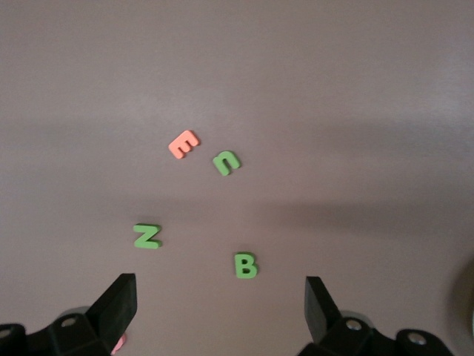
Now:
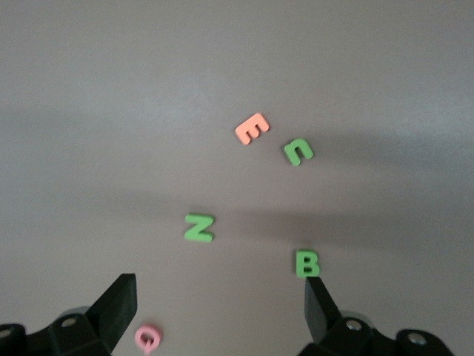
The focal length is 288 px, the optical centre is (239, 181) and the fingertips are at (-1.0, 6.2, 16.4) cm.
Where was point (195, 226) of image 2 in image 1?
[143, 235]
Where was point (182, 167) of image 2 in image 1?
[127, 182]
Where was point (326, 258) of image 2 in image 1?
[262, 259]
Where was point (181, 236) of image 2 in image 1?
[132, 245]
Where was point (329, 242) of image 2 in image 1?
[264, 244]
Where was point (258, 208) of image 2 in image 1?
[196, 215]
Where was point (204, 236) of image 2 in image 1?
[151, 243]
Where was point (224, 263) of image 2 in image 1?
[172, 268]
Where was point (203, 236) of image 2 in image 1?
[151, 244]
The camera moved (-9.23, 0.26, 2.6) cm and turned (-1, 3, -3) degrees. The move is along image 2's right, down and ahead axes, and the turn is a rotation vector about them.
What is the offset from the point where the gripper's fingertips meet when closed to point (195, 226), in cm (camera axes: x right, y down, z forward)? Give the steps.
Same point in image 1: (143, 235)
Lens distortion: small
Without the rotation = (143, 235) rotated by (1, -3, 3) degrees = (124, 225)
Shift in x = 124 - 195 = -71 px
Pixels from centre = 124 - 239 = -115 px
Depth = (focal length * move right - pixels from centre * move ahead) / shift = (288 * (-9.23) - (-115) * 2.6) / (-71) = (-2658.24 - (-299)) / (-71) = -2359.24 / (-71) = 33.2 cm
Right of the camera = (x - centre x) * depth / focal length = (195 - 239) * 33.2 / 288 = -5.1 cm
Down from the camera = (y - centre y) * depth / focal length = (226 - 181) * 33.2 / 288 = 5.2 cm
Offset = (right, down, depth) - fingertips = (-5.1, 5.2, 33.2) - (-1.0, 6.2, 16.4) = (-4.1, -1.0, 16.8) cm
Between the fingers? no
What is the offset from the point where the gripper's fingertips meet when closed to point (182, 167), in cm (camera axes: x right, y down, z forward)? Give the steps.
Same point in image 1: (127, 182)
Lens distortion: small
Without the rotation = (127, 182) rotated by (1, -3, 3) degrees = (109, 171)
Shift in x = 109 - 182 = -73 px
Pixels from centre = 109 - 239 = -130 px
Depth = (focal length * move right - pixels from centre * move ahead) / shift = (288 * (-9.23) - (-130) * 2.6) / (-73) = (-2658.24 - (-338)) / (-73) = -2320.24 / (-73) = 31.8 cm
Right of the camera = (x - centre x) * depth / focal length = (182 - 239) * 31.8 / 288 = -6.3 cm
Down from the camera = (y - centre y) * depth / focal length = (167 - 181) * 31.8 / 288 = -1.5 cm
Offset = (right, down, depth) - fingertips = (-6.3, -1.5, 31.8) - (-1.0, 6.2, 16.4) = (-5.3, -7.7, 15.4) cm
Between the fingers? no
